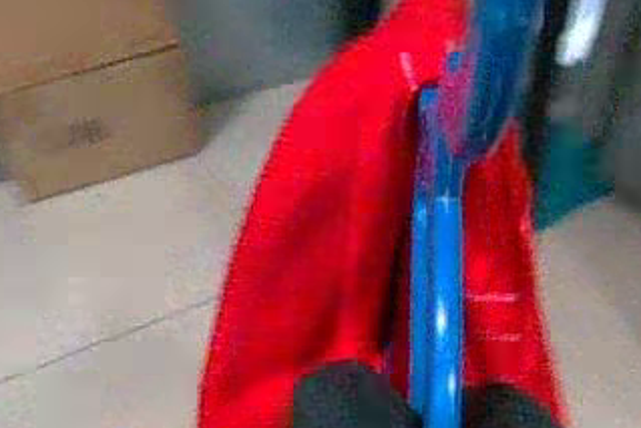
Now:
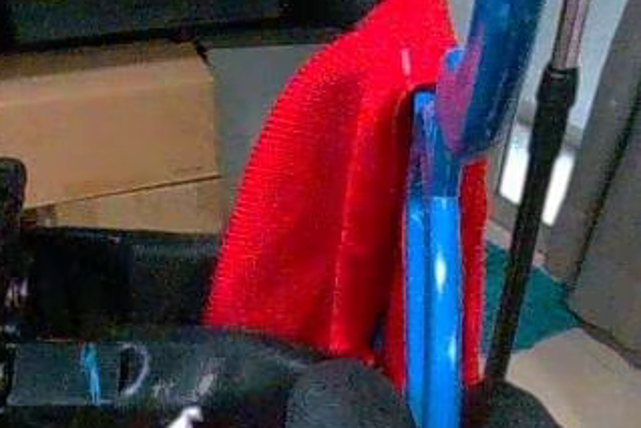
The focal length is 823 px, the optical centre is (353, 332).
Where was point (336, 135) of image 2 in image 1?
moved
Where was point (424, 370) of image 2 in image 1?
on the gripper
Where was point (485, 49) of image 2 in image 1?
on the gripper
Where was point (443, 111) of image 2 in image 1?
on the gripper
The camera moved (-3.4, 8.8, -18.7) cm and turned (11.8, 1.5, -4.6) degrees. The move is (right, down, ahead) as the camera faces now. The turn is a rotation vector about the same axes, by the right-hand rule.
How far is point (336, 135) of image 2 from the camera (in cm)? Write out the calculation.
Match in image 1: it moved, so can't triangulate
Depth by eye ~ 13.2 cm
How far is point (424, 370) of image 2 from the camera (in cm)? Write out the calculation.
Match in image 1: it moves with the camera, so can't triangulate
Depth by eye ~ 8.8 cm
